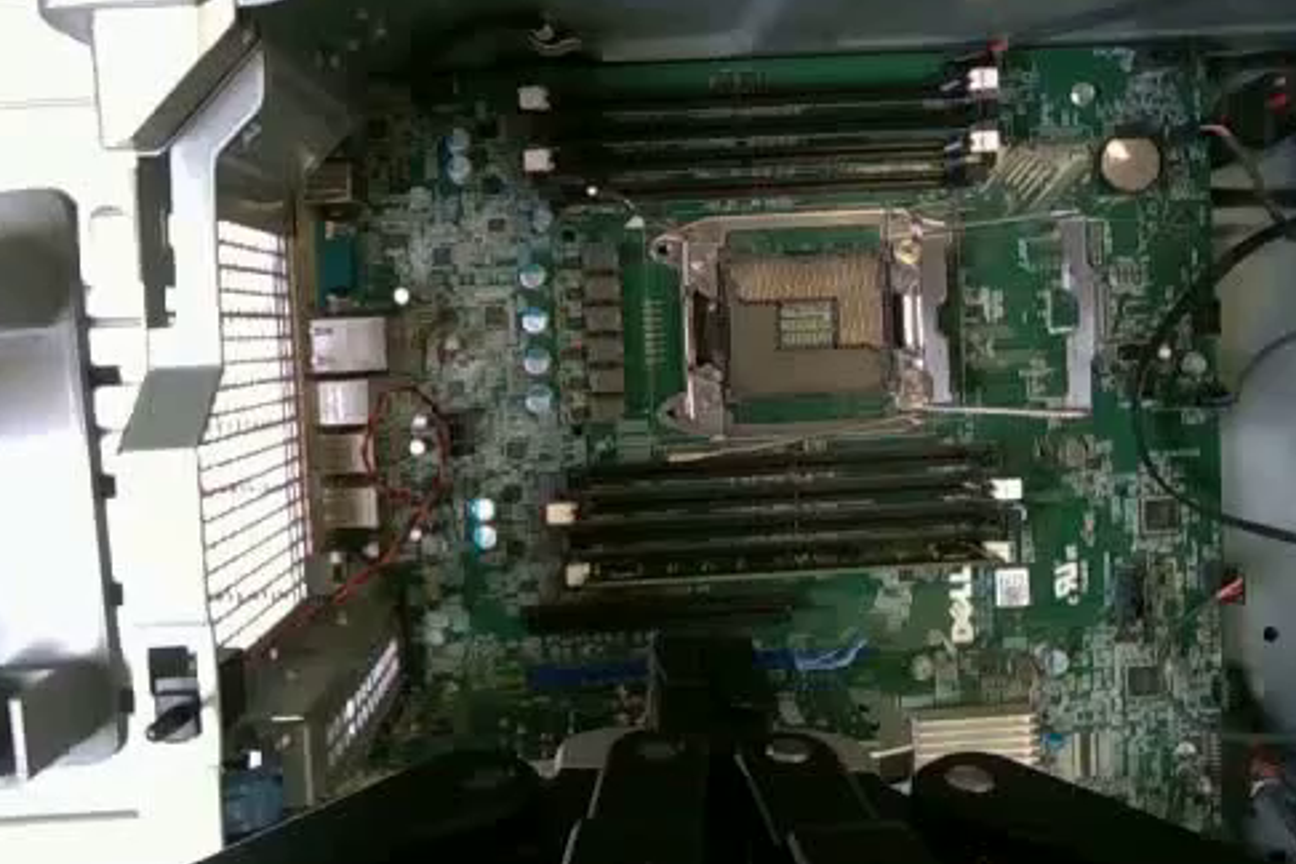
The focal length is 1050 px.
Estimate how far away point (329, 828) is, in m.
0.094
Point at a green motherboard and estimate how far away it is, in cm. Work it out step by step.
Position in the image: (537, 294)
Edge pixels: (373, 458), (1132, 438)
Apparent size = sqrt((1132 - 373)^2 + (458 - 438)^2) = 759 px
True size ≈ 26.5 cm
Depth = focal length * true size / apparent size = 1050 * 26.5 / 759 = 36.7 cm
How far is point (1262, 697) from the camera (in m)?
0.384
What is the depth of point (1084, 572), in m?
0.368
